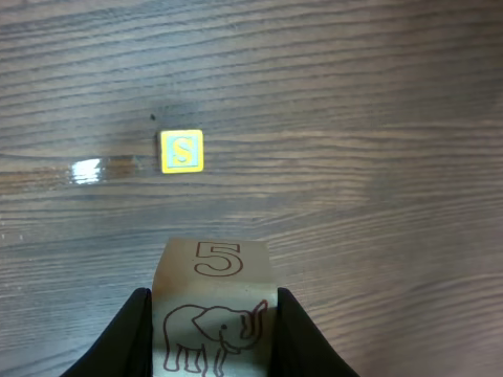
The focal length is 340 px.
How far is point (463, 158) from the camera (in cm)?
32.9
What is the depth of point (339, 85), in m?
0.29
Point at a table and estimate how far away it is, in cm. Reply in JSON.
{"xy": [412, 125], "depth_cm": 31.1}
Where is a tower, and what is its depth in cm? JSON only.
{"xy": [180, 150], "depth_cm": 24.5}
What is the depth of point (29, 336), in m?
0.28
